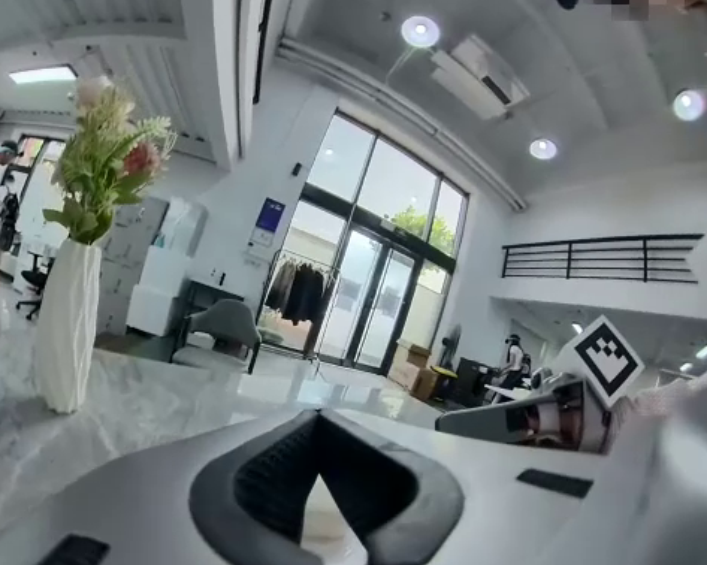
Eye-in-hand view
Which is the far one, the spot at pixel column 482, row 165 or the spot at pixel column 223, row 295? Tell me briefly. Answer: Farther: the spot at pixel column 482, row 165
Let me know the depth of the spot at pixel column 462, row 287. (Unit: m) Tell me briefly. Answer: Estimated at 4.52 m.
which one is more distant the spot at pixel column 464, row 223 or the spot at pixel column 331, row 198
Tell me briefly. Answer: The spot at pixel column 464, row 223 is more distant.
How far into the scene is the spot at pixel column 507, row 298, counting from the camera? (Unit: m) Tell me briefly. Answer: The camera is 4.71 m from the spot at pixel column 507, row 298.
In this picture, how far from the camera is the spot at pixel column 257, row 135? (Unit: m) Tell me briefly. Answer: It's roughly 2.92 m from the lens.
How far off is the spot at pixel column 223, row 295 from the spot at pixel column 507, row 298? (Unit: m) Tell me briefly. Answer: The distance is about 5.52 m.
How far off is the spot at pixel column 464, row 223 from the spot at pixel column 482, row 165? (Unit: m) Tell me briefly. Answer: Somewhere around 1.29 m.
